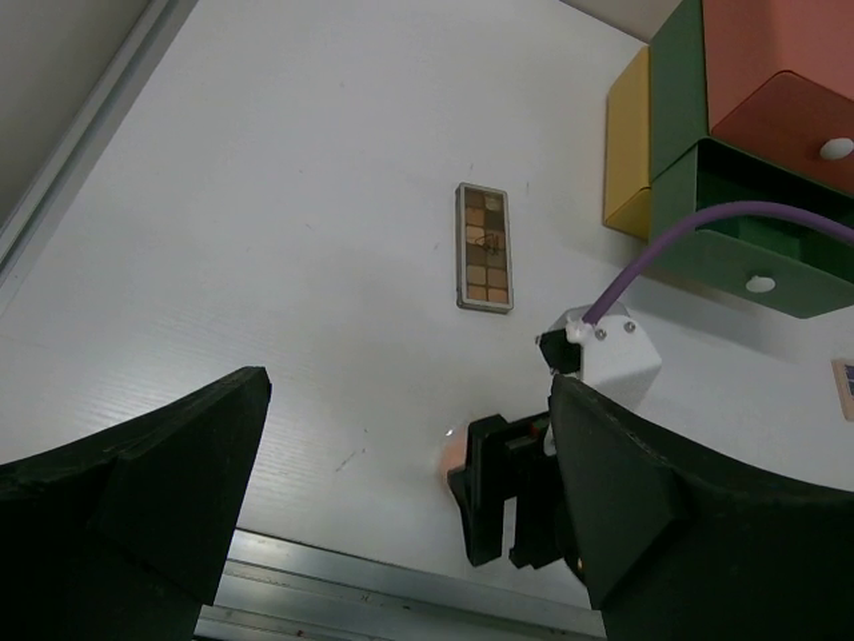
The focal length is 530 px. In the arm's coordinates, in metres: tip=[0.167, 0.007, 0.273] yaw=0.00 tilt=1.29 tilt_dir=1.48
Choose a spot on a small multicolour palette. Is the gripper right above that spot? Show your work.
Small multicolour palette: pixel (485, 283)
Spot straight below the gripper: (305, 478)
Gap right in the image ≈ 0.144 m
Gap up in the image ≈ 0.180 m
Image right, in the arm's axes = (cos(yaw), sin(yaw)) = (cos(0.00), sin(0.00)) = (1.000, 0.000)
Image up, in the arm's axes = (-sin(yaw), cos(yaw)) = (0.000, 1.000)
Move = gap right · image right + gap up · image up = 0.144 · (1.000, 0.000) + 0.180 · (0.000, 1.000) = (0.144, 0.180) m
New position = tip + move = (0.167, 0.007) + (0.144, 0.180) = (0.311, 0.187) m
Length of the move = √(0.144² + 0.180²) = 0.231 m
Lined up (within 0.02 m)? 0.231 ≥ 0.02, so no
